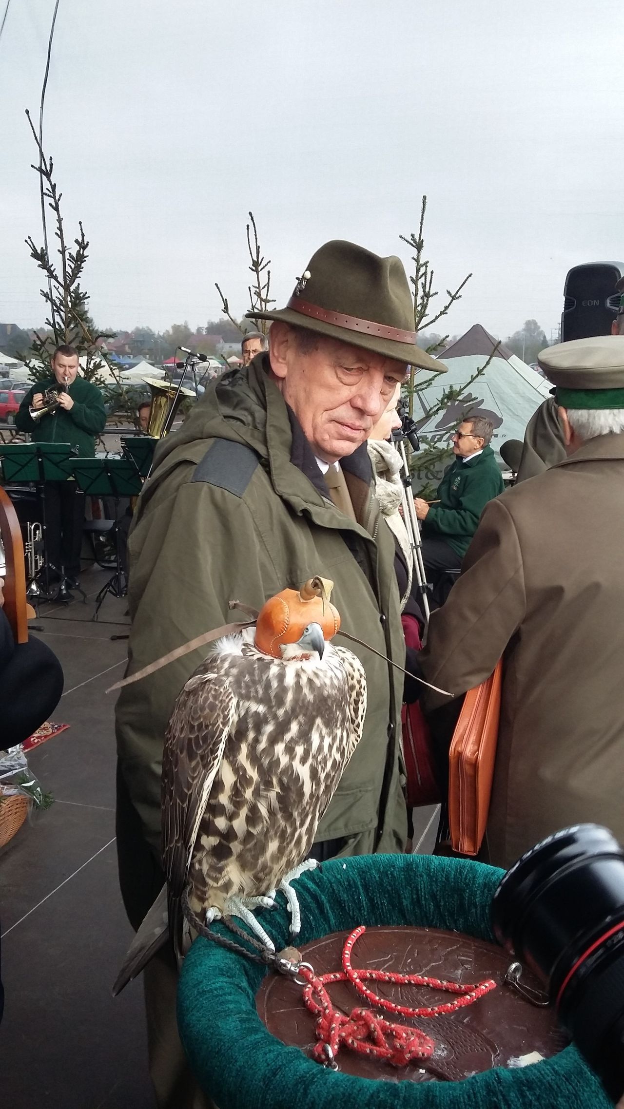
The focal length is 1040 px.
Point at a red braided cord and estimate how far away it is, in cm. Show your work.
Pixel: (372, 1025)
Edge pixels: (310, 1011), (494, 987)
Apparent size = √((494 - 310)² + (1011 - 987)²) = 186 px
Actual size ≈ 18.8 cm
Depth = focal length × actual size / apparent size = 1040 × 18.8 / 186 = 105.1 cm
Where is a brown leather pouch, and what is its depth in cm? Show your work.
Pixel: (473, 764)
Edge pixels: (462, 853), (497, 662)
Apparent size = √((497 - 462)² + (853 - 662)²) = 194 px
Actual size ≈ 32.6 cm
Depth = focal length × actual size / apparent size = 1040 × 32.6 / 194 = 174.8 cm
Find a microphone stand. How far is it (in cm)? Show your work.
Pixel: (412, 512)
Edge pixels: (401, 404), (423, 645)
Apparent size = √((423 - 401)² + (645 - 404)²) = 242 px
Actual size ≈ 81.3 cm
Depth = focal length × actual size / apparent size = 1040 × 81.3 / 242 = 349.4 cm
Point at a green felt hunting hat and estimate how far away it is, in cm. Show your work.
Pixel: (355, 303)
Edge pixels: (298, 278), (444, 367)
Apparent size = √((444 - 298)² + (367 - 278)²) = 171 px
Actual size ≈ 25.0 cm
Depth = focal length × actual size / apparent size = 1040 × 25.0 / 171 = 152.0 cm
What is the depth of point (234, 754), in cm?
116.1
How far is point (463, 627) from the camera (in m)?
1.725
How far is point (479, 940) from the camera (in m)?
1.151
